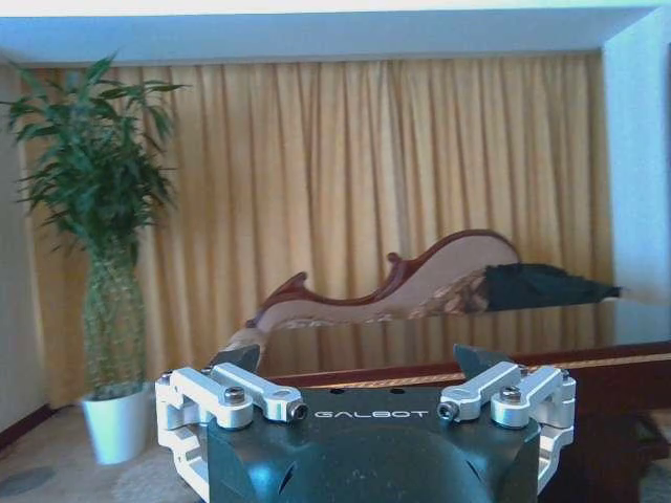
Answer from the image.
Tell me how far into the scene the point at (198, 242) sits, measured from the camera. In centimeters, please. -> around 288.9 cm
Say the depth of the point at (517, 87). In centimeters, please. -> around 309.1 cm
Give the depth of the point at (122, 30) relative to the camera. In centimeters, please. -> around 222.8 cm
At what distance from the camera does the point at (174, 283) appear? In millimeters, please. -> around 2864 mm
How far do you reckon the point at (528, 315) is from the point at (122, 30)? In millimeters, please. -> around 2450 mm
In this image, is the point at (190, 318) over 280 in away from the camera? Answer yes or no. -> no
